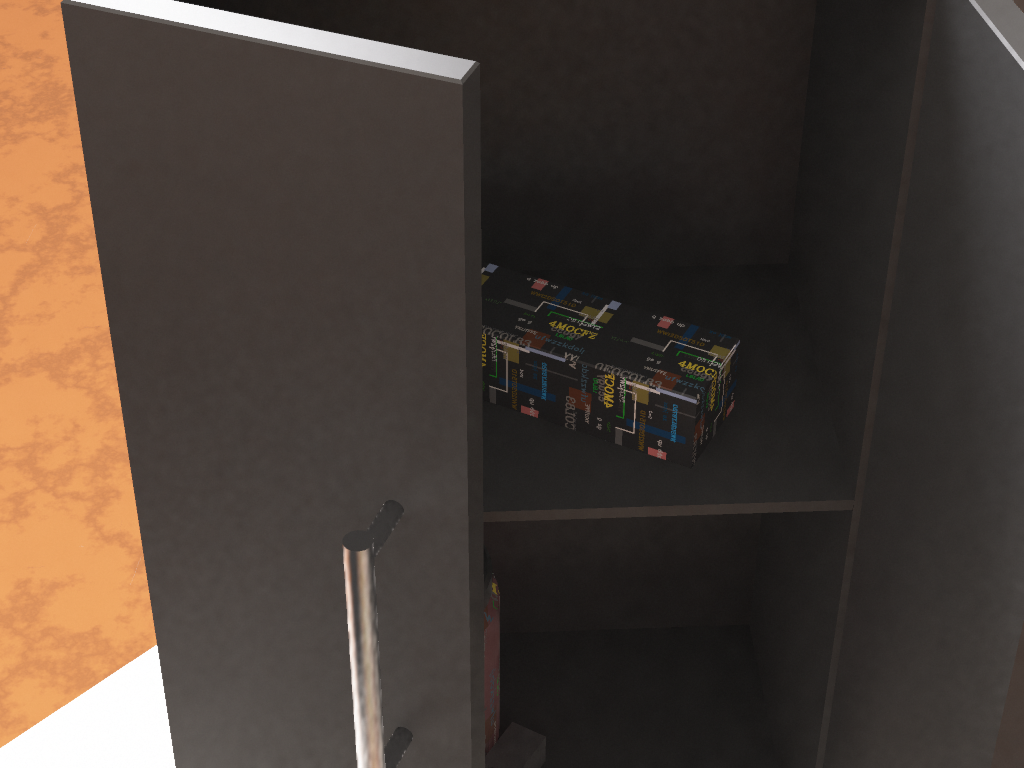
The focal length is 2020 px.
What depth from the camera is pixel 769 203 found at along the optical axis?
0.930 meters

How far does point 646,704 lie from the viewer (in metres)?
1.055

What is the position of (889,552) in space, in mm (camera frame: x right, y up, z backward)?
(148, -66, -793)

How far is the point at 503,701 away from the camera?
1056 millimetres

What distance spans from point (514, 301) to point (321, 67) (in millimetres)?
253

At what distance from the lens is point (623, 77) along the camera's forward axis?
885 mm

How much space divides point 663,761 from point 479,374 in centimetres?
39.5

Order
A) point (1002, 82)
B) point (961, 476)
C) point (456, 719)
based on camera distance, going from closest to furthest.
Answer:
1. point (1002, 82)
2. point (961, 476)
3. point (456, 719)

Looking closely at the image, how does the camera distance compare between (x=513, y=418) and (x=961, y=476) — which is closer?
(x=961, y=476)

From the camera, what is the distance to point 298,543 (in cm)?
76.1

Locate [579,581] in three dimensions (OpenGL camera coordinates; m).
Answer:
(0.036, -0.105, -1.074)

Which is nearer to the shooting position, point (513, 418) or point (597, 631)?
point (513, 418)

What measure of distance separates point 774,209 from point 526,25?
151mm

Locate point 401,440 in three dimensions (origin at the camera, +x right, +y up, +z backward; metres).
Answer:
(-0.039, -0.020, -0.708)

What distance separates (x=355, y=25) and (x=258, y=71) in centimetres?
23.4

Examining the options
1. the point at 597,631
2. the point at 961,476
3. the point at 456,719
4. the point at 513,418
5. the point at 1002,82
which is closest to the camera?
the point at 1002,82

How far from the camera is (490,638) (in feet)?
3.174

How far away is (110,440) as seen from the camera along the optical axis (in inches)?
87.58

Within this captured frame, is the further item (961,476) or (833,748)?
(833,748)

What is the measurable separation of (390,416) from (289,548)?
9.0cm

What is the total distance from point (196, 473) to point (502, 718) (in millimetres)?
339

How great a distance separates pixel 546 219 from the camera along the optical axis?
3.048 feet

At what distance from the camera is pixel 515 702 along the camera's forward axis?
3.463 ft
